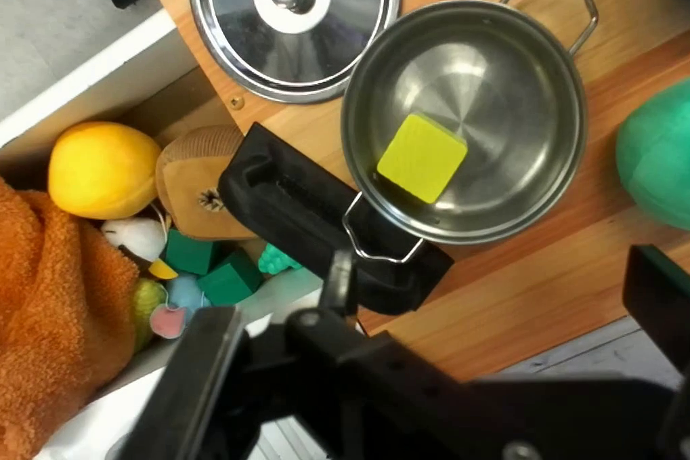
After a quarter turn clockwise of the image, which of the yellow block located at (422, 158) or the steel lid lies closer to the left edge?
The yellow block.

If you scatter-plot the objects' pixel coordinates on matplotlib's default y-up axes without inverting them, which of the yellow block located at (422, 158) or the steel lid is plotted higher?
The yellow block.

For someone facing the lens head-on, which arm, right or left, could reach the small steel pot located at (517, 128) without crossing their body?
Left.

